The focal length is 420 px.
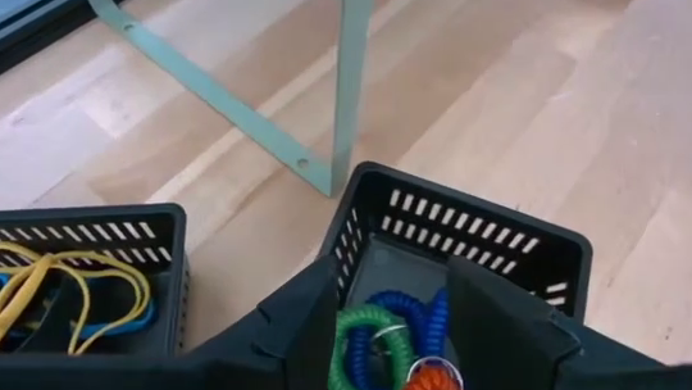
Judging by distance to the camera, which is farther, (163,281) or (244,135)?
(244,135)

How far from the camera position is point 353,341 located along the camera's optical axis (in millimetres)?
196

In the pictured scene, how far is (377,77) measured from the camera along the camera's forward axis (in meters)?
0.29

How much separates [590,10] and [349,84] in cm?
26.9

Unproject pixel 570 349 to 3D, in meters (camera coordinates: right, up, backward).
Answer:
(0.033, -0.023, -0.060)

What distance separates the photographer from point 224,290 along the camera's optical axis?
0.730ft

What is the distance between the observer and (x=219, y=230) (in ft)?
0.78

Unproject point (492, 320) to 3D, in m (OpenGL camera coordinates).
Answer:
(0.028, -0.023, -0.077)

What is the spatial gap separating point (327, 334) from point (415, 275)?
146mm

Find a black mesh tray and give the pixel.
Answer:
[477, 237]

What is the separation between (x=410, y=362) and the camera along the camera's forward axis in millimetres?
185

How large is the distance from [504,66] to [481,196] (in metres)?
0.11

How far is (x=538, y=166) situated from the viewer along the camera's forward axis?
26.0cm

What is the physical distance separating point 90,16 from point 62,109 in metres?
0.08

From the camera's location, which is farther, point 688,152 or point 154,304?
point 688,152

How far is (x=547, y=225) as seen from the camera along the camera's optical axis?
0.18 meters

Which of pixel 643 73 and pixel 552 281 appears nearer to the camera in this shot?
pixel 552 281

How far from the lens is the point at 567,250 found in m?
0.19
